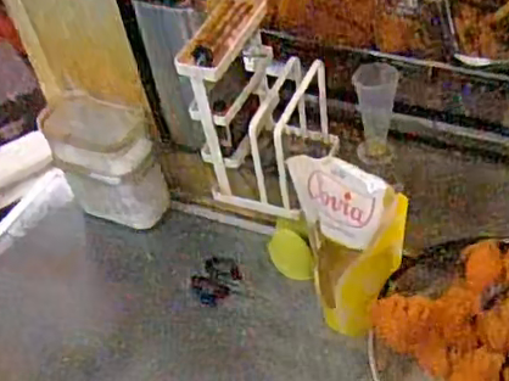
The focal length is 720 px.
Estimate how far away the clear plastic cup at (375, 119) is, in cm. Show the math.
Opposite edges: (375, 61), (375, 165)
Physical span ≈ 13.3 cm
Span in the image = 165 − 61 = 104 px
Distance = focal length × physical span ÷ span in the image = 720 × 13.3 ÷ 104 = 92.1 cm
